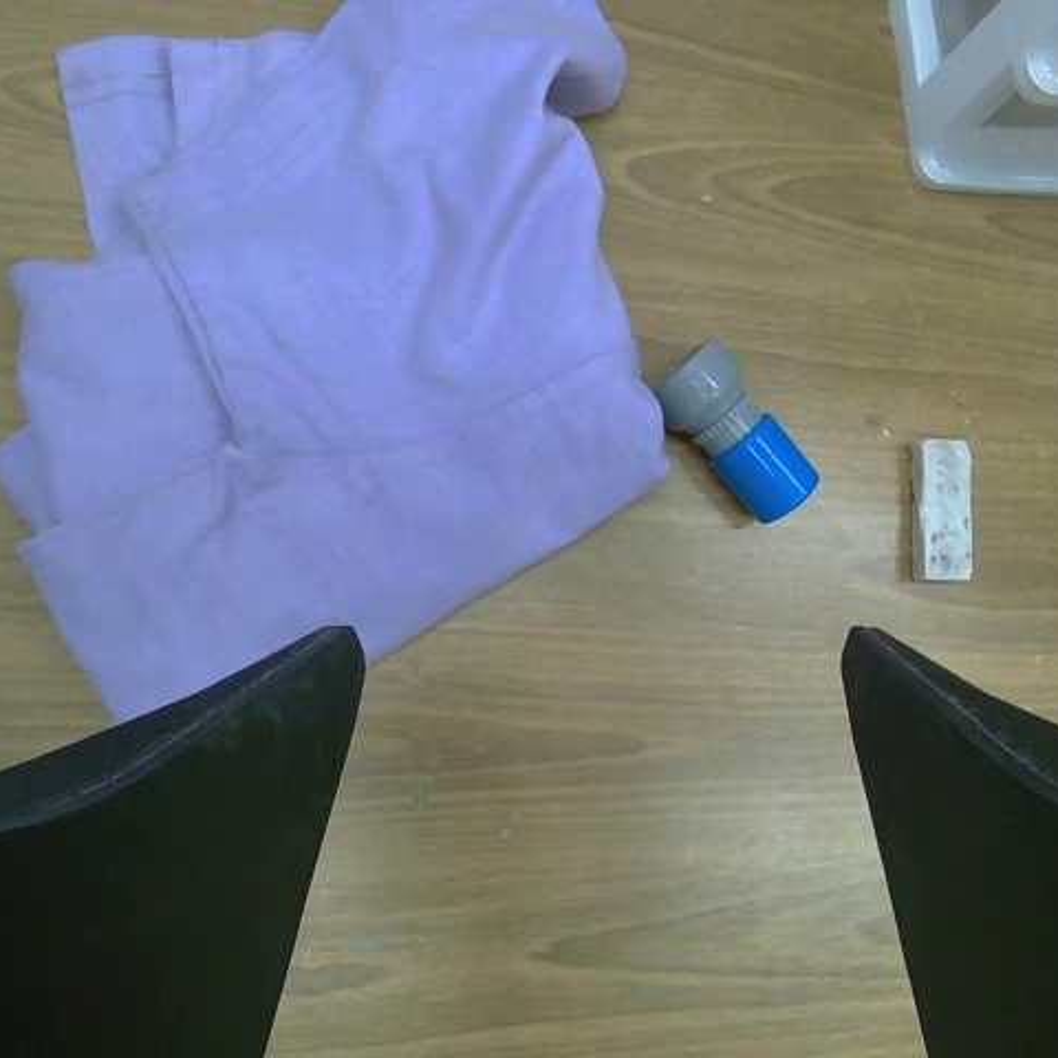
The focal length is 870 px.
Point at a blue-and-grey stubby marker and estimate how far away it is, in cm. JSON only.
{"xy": [706, 402], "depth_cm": 29.3}
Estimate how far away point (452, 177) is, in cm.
26.6
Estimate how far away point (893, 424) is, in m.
0.34
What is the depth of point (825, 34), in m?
0.34
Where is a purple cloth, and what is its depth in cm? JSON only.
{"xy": [333, 391], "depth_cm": 26.4}
